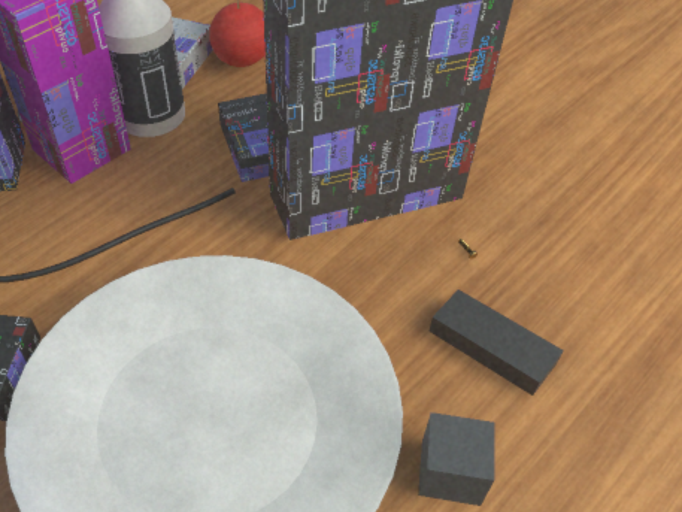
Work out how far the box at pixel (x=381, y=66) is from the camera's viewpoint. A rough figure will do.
About 20 inches
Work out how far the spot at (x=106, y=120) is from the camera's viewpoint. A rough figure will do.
About 25 inches
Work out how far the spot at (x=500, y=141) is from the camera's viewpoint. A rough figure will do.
About 28 inches
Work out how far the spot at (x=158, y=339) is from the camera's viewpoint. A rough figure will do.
About 21 inches
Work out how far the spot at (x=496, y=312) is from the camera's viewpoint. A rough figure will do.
About 21 inches
